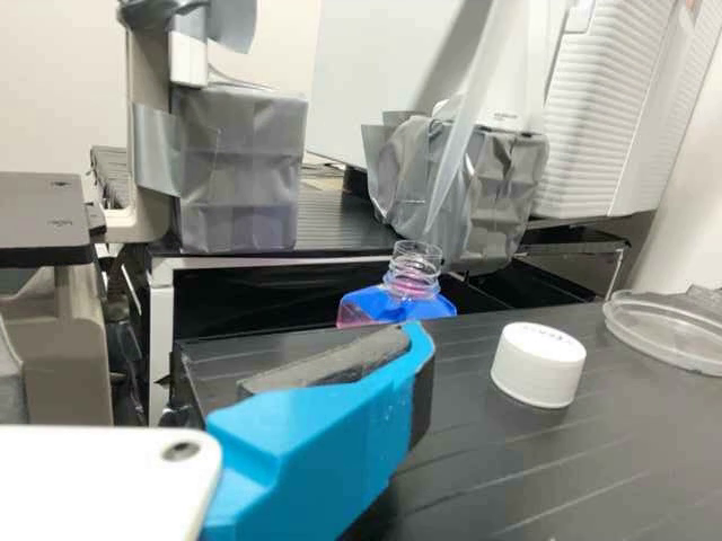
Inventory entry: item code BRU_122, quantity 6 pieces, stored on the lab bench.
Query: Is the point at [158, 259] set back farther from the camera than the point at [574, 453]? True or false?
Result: True
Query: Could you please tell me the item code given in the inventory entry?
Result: The item code is BRU_122.
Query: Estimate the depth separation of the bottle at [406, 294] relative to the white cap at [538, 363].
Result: Roughly 104 millimetres
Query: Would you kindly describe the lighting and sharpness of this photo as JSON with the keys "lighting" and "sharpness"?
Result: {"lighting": "bright indoor light", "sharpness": "slightly soft"}
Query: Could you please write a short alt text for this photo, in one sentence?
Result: A blue gripper part reaches over a dark ridged surface near an open clear bottle and a loose white cap.
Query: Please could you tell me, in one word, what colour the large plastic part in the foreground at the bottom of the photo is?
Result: Blue
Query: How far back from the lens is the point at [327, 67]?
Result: Roughly 660 millimetres
